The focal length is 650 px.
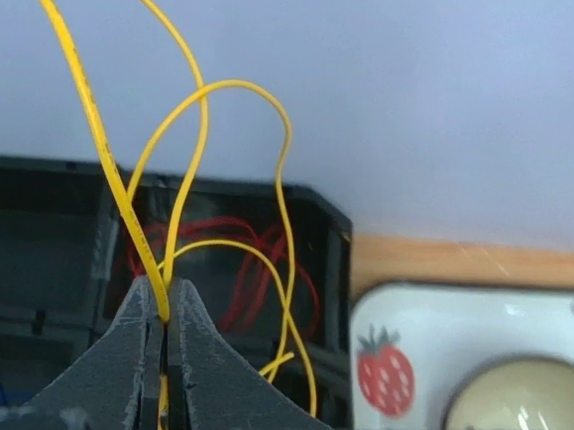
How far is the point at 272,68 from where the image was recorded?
35.5 centimetres

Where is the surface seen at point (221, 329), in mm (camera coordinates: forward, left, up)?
(493, 52, -88)

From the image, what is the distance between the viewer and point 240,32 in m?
0.329

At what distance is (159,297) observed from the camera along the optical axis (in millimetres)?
128

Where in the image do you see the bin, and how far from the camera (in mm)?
[4,199], 490 mm

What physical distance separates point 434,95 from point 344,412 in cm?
21.7

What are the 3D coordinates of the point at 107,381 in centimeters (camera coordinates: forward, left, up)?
(8.4, 2.4, -2.3)

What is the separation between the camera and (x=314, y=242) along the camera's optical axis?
50.5cm

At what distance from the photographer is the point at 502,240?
540 millimetres

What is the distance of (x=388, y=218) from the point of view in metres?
0.516

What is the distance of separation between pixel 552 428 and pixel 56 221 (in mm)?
391

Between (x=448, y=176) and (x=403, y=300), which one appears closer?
(x=448, y=176)

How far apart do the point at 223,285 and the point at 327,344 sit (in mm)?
98

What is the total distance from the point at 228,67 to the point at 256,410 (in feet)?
0.975

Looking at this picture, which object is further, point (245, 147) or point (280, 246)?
point (280, 246)

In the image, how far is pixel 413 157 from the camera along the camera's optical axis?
0.433 meters

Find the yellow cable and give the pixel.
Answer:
(80, 77)

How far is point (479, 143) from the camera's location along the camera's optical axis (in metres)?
0.417
